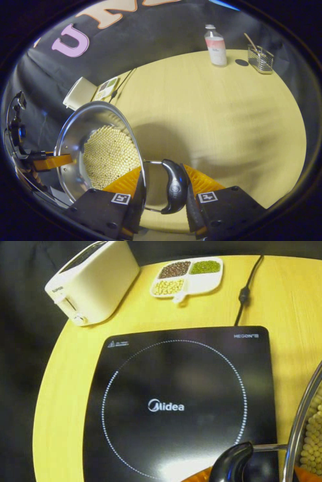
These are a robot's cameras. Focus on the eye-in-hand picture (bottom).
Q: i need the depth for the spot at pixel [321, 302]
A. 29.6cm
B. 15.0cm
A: A. 29.6cm
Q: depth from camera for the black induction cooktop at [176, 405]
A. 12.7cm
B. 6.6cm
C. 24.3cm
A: C. 24.3cm
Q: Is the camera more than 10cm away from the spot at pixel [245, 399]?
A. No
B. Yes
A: B. Yes
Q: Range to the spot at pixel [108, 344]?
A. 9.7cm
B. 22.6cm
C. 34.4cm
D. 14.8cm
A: C. 34.4cm
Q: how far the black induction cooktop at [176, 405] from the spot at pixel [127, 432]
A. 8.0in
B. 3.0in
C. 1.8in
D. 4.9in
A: B. 3.0in
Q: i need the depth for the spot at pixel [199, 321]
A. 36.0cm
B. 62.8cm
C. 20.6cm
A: A. 36.0cm
